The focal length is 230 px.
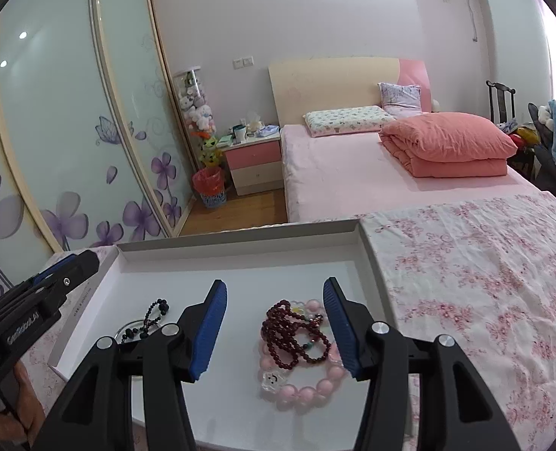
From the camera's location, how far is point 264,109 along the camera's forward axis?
6.212ft

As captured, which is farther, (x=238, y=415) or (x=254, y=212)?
(x=254, y=212)

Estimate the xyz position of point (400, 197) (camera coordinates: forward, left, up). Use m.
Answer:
(0.841, -0.487, 0.112)

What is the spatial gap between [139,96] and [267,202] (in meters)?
1.291

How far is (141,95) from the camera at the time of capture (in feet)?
4.232

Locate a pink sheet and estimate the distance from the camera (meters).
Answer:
[356, 176], 1.018 meters

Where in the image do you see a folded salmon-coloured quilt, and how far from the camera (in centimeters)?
[450, 142], 78.0 centimeters

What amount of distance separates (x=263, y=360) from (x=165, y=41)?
2.411 m

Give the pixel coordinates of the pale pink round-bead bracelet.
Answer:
(314,386)

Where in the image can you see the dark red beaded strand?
(293, 337)

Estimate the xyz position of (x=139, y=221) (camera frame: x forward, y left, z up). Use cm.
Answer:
(128.2, 86.7, 2.5)

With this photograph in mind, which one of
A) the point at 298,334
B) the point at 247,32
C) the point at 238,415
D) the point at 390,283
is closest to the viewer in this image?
the point at 238,415

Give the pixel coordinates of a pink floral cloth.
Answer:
(477, 282)

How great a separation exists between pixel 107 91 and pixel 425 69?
2553 millimetres

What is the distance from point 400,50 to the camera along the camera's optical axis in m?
1.475

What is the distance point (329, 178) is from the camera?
3.433ft

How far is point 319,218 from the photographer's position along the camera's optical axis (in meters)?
0.828

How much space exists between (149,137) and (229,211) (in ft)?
2.803

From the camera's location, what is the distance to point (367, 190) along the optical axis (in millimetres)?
919

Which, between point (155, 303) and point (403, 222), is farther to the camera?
point (403, 222)

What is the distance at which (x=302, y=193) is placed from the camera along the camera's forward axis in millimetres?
979

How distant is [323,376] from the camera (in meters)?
0.140
